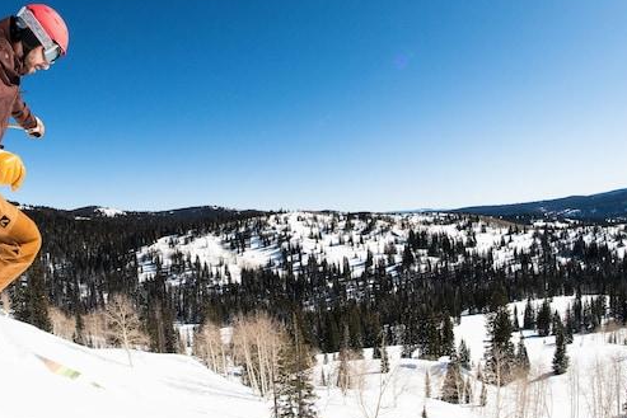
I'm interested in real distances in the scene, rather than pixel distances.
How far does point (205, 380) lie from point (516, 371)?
38917 millimetres

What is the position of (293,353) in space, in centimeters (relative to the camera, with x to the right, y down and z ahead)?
(-211, 1297, 4805)

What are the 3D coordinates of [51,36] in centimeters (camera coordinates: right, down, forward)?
(-285, -187, 512)

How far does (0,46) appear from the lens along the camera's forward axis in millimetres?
4989

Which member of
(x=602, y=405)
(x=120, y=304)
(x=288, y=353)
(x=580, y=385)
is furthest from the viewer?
(x=580, y=385)

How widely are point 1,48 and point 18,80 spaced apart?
416mm

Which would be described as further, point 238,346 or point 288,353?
point 238,346

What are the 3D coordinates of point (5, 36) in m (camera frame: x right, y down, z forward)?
(-3.30, -1.84, 5.01)

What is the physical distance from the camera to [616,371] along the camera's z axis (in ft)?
210

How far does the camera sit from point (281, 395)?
3825cm

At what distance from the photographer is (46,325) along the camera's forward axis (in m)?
65.8

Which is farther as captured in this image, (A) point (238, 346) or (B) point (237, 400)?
(A) point (238, 346)

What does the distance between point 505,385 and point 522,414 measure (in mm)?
29919

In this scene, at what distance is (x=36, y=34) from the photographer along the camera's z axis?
16.4ft

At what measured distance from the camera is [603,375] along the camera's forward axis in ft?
253

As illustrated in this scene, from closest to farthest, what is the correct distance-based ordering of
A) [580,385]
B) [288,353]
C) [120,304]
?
[288,353] < [120,304] < [580,385]

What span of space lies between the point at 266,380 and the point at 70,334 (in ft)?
122

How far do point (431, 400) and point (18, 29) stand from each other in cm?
7532

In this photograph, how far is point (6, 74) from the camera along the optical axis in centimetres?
510

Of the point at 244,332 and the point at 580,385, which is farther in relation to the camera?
the point at 580,385

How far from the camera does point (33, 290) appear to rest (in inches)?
2683

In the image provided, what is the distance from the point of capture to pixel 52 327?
228 feet

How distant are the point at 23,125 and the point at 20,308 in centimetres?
6810
